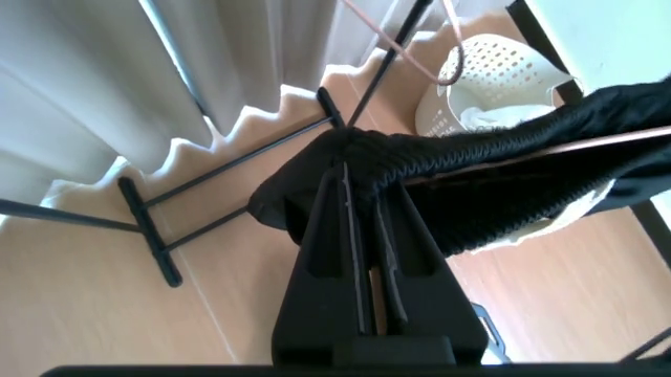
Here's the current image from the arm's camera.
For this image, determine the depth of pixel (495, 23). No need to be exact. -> The camera is 1.5 metres from pixel (495, 23).
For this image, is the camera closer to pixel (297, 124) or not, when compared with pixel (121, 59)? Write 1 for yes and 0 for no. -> 0
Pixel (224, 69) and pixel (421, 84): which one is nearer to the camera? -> Pixel (224, 69) is closest.
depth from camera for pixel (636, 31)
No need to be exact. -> Maybe 1.2 metres.
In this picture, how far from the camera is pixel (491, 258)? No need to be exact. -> Somewhere near 1.3 metres.
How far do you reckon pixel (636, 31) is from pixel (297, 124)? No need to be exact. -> It's about 1.2 metres.
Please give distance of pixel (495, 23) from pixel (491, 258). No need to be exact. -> Roughly 1.0 metres.
